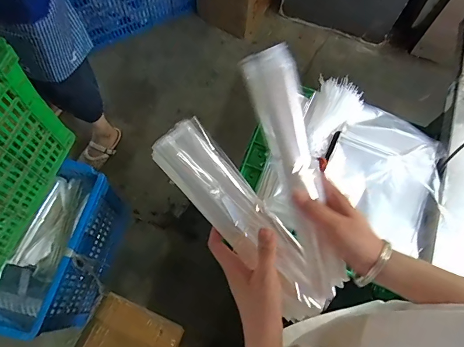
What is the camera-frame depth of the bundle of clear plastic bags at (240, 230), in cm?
42.8
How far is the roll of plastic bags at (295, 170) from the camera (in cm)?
40.0
